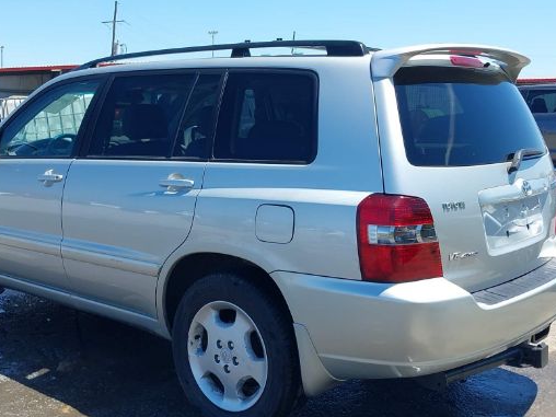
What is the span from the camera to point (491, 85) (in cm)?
378

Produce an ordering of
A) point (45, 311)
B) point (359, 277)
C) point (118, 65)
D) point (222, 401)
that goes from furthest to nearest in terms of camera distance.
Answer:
point (45, 311) → point (118, 65) → point (222, 401) → point (359, 277)

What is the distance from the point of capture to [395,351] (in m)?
2.95

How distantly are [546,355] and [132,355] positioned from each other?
255 cm

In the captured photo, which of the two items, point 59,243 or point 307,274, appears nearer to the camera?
point 307,274

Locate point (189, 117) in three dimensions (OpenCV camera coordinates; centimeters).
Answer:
(-49, -50, 378)

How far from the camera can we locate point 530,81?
40.2m

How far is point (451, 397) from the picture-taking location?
414 centimetres

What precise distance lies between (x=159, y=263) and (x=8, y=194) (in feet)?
4.97

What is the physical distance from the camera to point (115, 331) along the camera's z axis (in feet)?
16.7

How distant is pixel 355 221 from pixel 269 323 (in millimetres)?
673

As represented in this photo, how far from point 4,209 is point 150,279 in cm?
146

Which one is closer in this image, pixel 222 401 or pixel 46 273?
pixel 222 401

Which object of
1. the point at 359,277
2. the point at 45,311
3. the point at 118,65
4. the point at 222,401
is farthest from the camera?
the point at 45,311

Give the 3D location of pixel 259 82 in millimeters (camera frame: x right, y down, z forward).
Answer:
(-95, -655, 3574)

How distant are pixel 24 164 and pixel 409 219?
2731 millimetres

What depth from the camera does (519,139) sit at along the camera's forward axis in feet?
12.3

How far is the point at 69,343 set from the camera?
4821mm

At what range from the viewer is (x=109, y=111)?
13.7 feet

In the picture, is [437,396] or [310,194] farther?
[437,396]

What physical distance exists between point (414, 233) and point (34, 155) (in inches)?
108

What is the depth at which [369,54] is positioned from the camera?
329 centimetres

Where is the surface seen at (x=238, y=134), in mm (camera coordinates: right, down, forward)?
(-206, -383, 3543)
